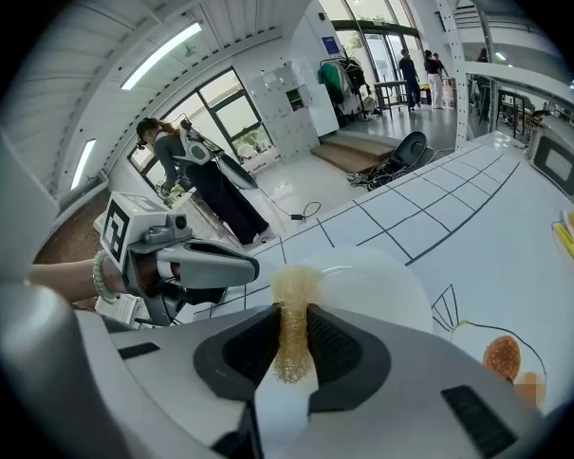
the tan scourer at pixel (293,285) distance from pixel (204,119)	160.9 inches
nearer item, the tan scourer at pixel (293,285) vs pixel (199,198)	the tan scourer at pixel (293,285)
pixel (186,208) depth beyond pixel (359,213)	34.4 inches
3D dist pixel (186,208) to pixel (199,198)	6.0 inches
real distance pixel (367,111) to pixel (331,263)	159.2 inches
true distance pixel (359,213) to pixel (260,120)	146.9 inches
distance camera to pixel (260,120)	113.1 inches
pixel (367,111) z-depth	98.2 inches
